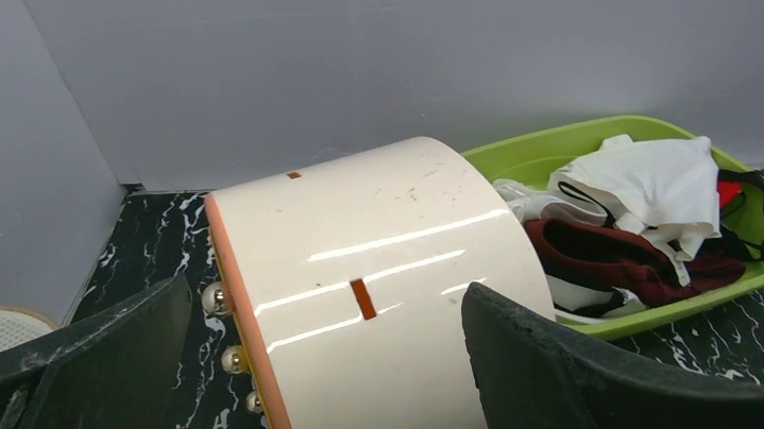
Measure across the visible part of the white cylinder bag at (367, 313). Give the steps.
Actual size ≈ 17.0 cm
Opposite edges: (247, 357), (534, 253)
Apparent size = sqrt((534 - 247)^2 + (357 - 253)^2) = 305 px
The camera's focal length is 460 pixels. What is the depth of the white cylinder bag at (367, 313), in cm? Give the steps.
Distance from the camera = focal length * actual size / apparent size = 460 * 17.0 / 305 = 25.6 cm
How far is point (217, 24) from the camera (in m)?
0.55
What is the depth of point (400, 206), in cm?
27.3
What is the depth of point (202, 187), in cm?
71.5
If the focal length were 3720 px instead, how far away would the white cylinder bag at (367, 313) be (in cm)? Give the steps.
Distance from the camera = focal length * actual size / apparent size = 3720 * 17.0 / 305 = 207.3 cm
